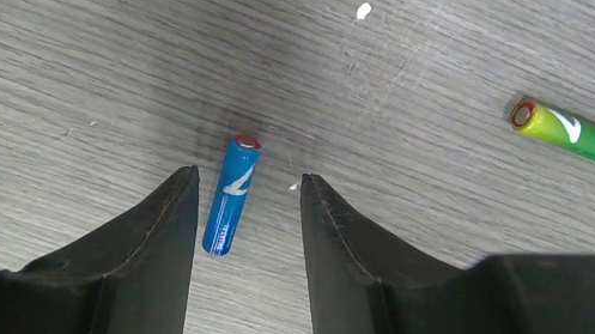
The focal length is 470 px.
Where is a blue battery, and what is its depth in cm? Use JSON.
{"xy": [243, 153], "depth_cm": 14.6}
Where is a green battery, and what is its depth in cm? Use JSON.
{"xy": [538, 121], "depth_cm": 13.8}
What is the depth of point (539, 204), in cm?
16.1
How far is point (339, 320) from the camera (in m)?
0.083
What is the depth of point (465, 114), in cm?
14.8
